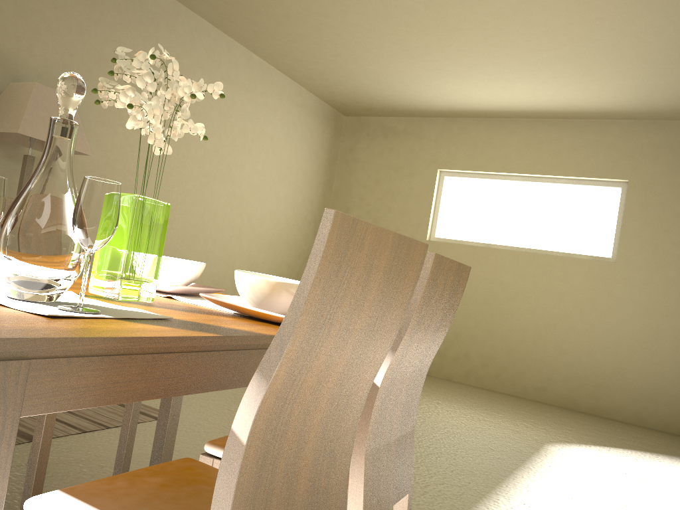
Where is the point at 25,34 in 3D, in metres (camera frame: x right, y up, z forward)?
(-2.07, 1.45, 3.87)

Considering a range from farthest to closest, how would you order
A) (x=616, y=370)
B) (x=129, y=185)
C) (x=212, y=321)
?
(x=616, y=370) > (x=129, y=185) > (x=212, y=321)

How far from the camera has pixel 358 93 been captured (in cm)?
657

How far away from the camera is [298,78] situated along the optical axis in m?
6.41

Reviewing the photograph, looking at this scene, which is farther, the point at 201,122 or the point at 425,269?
the point at 201,122

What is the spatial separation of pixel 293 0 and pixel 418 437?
336 centimetres

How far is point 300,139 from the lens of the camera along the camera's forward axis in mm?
6779

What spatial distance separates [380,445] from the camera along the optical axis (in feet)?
4.55

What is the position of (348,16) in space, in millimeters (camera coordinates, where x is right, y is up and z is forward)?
(72, 1902, 4704)

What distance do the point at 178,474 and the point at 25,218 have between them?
1.89 feet

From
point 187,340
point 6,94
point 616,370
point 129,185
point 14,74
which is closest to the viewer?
point 187,340

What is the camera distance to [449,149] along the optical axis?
6861 millimetres

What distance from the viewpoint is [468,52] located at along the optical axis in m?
5.00

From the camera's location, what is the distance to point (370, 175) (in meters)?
7.32

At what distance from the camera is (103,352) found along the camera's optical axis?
842 mm

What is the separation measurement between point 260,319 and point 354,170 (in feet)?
20.0

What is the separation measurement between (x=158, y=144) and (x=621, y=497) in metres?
3.13

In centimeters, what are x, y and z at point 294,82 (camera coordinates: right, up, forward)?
(-50, 192, 654)

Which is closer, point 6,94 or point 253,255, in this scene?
point 6,94

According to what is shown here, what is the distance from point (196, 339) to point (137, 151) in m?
4.16

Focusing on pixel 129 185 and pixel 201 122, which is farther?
pixel 201 122

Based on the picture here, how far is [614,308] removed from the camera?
585cm

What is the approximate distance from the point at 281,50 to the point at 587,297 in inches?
154
